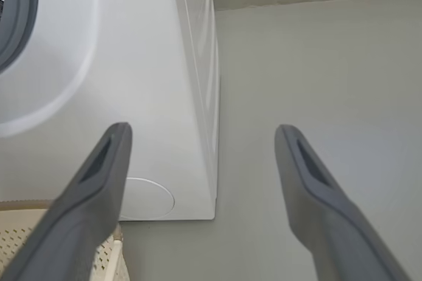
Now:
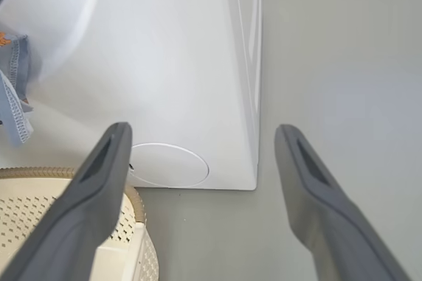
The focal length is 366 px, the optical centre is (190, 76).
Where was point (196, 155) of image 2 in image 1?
[163, 188]
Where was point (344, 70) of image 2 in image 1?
[288, 119]
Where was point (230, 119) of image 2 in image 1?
[190, 154]
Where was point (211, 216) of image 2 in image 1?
[176, 245]
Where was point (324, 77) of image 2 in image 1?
[272, 125]
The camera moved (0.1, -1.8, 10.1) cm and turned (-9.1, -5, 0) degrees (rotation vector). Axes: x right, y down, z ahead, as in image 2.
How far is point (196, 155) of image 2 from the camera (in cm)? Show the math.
In image 1: (163, 188)
Lens distortion: small
Corrected for the turn = (163, 188) rotated by (9.1, 5, 0) degrees = (195, 127)
Disparity in y = 127 − 155 = -28 px
Pixels from centre = 127 − 76 = 51 px
Depth = (focal length × move down − pixels from centre × move ahead) / disparity = (366 × (-1.8) − 51 × 10.1) / (-28) = (-658.8 − 515.1) / (-28) = -1173.9 / (-28) = 41.9 cm
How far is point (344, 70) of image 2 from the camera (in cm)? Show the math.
In image 1: (288, 119)
Lens distortion: small
Corrected for the turn = (288, 119) rotated by (9.1, 5, 0) degrees = (322, 61)
Disparity in x = 322 − 344 = -22 px
Pixels from centre = 322 − 190 = 132 px
Depth = (focal length × move right − pixels from centre × move ahead) / disparity = (366 × 0.1 − 132 × 10.1) / (-22) = (36.6 − 1333.2) / (-22) = -1296.6 / (-22) = 58.9 cm
